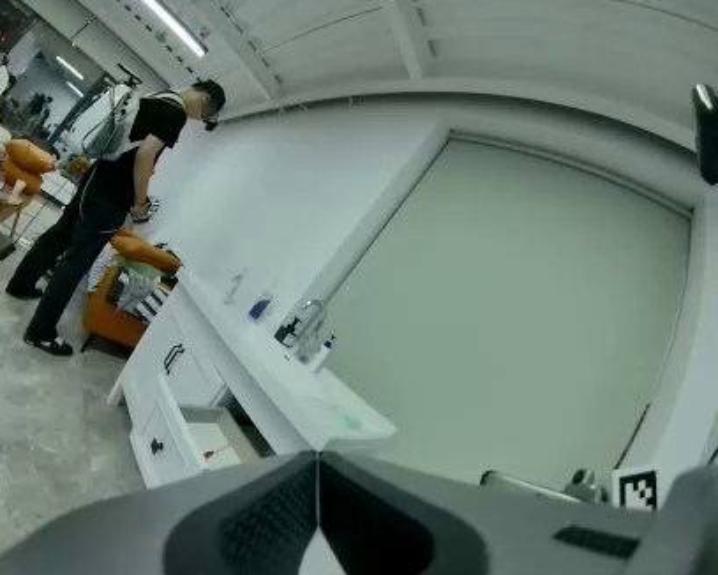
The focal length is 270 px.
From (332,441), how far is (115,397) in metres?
1.206

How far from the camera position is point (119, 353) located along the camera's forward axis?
1.241 metres

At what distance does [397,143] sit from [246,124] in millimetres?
2758

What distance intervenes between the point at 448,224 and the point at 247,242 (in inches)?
52.72

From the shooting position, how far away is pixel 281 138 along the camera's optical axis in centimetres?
251.7

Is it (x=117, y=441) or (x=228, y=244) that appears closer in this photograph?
(x=117, y=441)

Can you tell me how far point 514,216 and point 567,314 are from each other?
0.585 m

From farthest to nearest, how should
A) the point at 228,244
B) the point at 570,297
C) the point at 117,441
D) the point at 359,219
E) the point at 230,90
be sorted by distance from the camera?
the point at 230,90 > the point at 228,244 > the point at 359,219 > the point at 570,297 > the point at 117,441

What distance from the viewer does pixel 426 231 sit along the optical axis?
1.503 meters

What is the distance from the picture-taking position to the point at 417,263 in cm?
142.5

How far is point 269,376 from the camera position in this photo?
593mm

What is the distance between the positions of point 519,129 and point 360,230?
3.950ft

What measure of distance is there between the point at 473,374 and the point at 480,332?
7.54 inches

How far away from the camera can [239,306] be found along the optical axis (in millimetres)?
1366

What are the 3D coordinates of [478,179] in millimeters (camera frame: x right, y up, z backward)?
(730, 665, -1552)

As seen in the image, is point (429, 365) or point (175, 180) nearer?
point (429, 365)

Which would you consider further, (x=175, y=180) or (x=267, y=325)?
(x=175, y=180)

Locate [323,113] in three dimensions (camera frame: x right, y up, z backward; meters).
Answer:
(-0.307, 1.739, -2.447)

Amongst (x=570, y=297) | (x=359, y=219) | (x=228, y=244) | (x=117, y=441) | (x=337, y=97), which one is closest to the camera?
(x=117, y=441)

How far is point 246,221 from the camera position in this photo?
197.1 cm

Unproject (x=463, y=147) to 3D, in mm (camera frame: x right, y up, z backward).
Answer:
(723, 970, -1737)

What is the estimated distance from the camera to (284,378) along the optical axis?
2.336 ft

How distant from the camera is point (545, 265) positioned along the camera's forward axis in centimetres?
116.7
